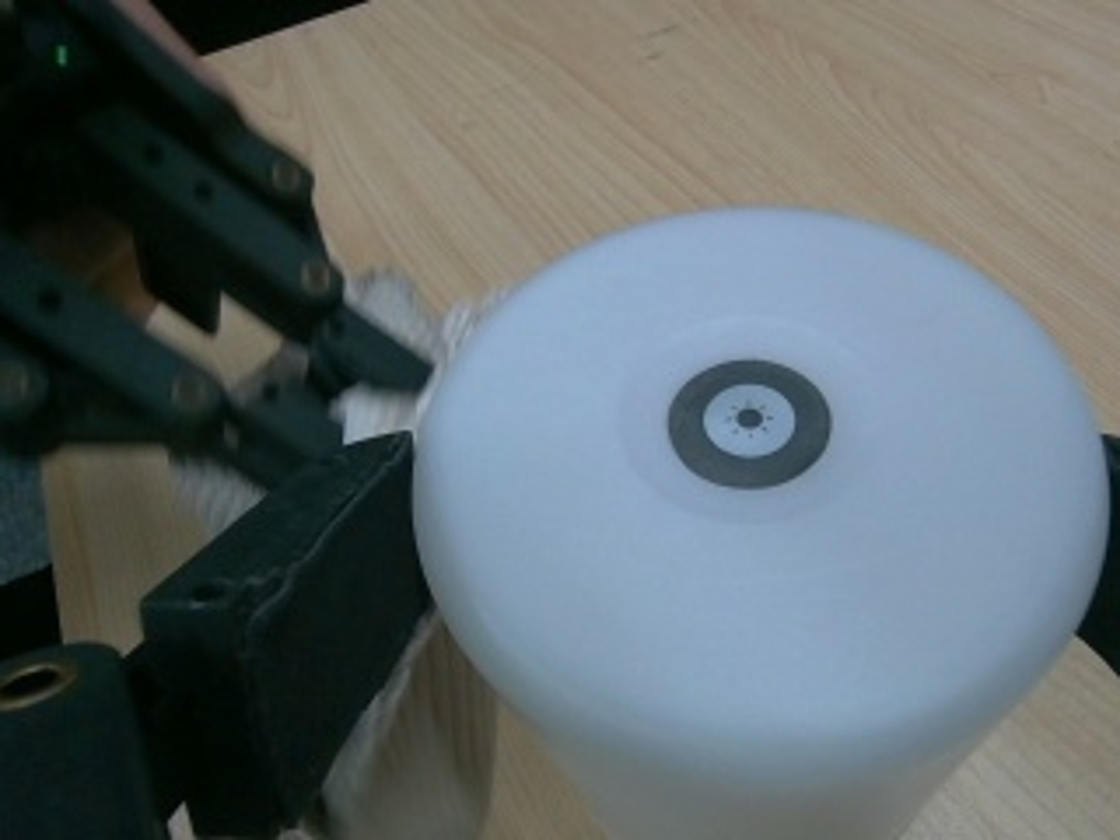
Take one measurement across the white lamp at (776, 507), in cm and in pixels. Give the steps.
Actual size ≈ 6.8 cm
Edges: (518, 711), (1024, 313)
Size in the image = √((1024 - 518)² + (711 - 313)²) = 644 px
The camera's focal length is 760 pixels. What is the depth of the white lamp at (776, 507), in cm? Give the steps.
Distance from the camera = focal length × actual size / size in the image = 760 × 6.8 / 644 = 8.0 cm
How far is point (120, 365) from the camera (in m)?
0.115
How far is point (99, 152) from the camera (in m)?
0.126
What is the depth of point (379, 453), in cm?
8.1
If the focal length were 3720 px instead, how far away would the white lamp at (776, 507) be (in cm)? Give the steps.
Distance from the camera = focal length × actual size / size in the image = 3720 × 6.8 / 644 = 39.3 cm
